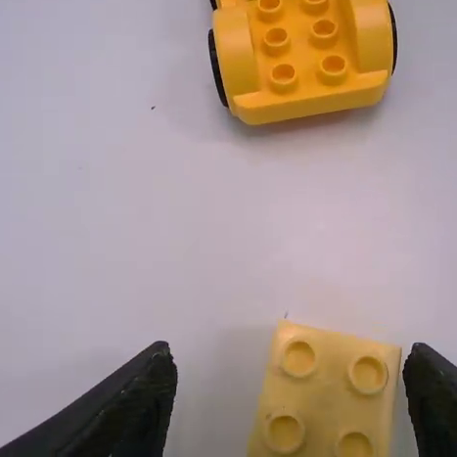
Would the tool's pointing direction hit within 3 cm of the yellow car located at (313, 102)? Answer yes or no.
No
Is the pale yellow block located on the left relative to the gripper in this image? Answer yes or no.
No
